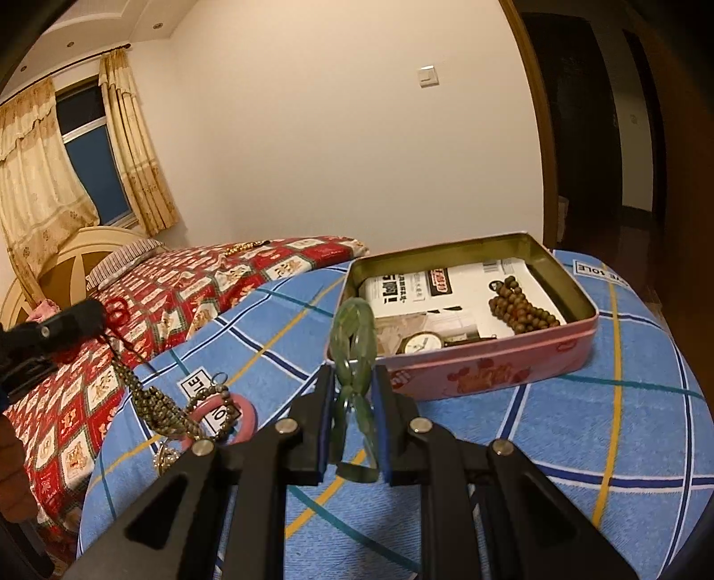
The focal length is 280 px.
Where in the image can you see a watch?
[422,344]

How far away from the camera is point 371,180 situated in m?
1.288

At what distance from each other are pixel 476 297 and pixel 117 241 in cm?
221.7

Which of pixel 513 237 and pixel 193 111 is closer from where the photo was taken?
pixel 513 237

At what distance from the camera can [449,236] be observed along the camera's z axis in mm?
1260

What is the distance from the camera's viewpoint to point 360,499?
0.131 m

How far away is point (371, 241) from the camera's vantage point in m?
1.514

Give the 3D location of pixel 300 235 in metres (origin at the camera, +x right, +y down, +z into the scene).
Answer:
(-0.326, -0.464, 1.774)

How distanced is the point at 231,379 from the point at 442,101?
125.0 centimetres

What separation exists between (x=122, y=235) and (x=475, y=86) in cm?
236.7

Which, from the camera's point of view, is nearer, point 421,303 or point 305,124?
point 421,303

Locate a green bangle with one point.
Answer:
[355, 353]

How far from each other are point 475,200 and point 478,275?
102.5 cm

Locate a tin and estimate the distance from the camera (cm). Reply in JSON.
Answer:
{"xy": [491, 375], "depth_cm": 15.8}

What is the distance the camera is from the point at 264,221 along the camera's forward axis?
1859 mm

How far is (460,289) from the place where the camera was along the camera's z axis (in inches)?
10.43

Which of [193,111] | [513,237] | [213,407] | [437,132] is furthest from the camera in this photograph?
[193,111]

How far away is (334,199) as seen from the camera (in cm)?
147.1

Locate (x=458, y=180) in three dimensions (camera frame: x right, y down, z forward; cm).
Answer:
(49.2, -56.1, 107.1)

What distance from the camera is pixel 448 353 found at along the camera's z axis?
15.4 cm
